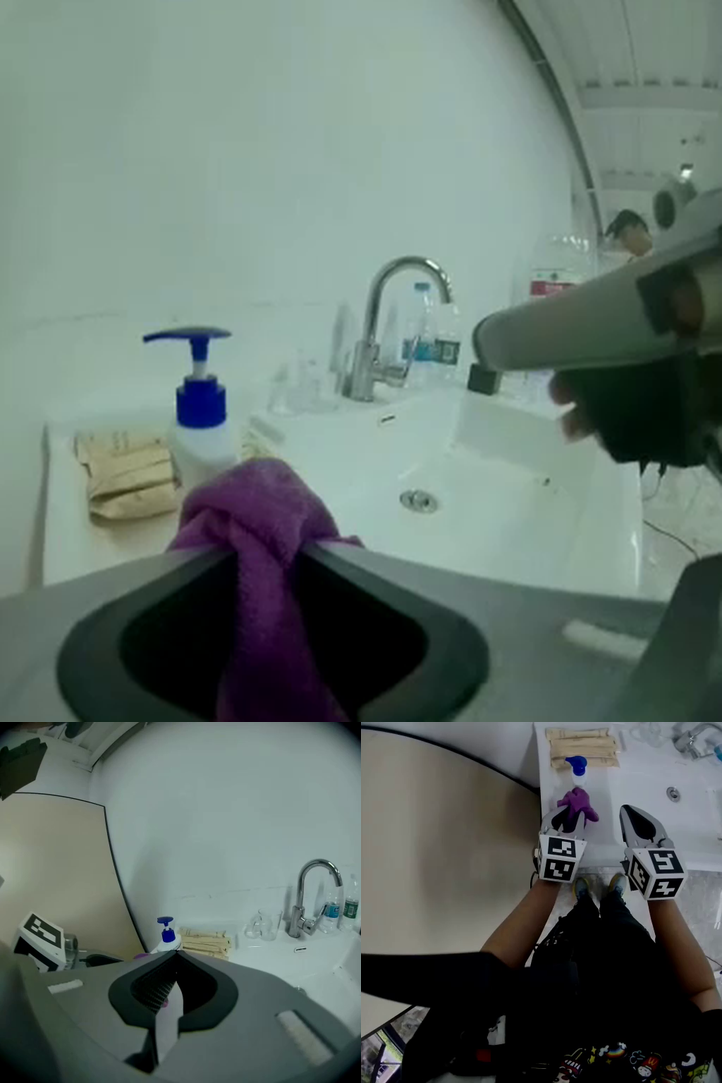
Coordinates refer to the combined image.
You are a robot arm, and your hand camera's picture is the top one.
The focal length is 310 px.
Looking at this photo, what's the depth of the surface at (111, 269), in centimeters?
28.7 centimeters

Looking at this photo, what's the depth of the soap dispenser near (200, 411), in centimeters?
16.1 centimeters

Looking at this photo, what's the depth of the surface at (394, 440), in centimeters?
58.9 centimeters

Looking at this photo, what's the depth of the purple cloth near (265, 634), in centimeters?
8.0 centimeters

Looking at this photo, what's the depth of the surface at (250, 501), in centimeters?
9.8 centimeters

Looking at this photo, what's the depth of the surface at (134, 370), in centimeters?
32.6 centimeters

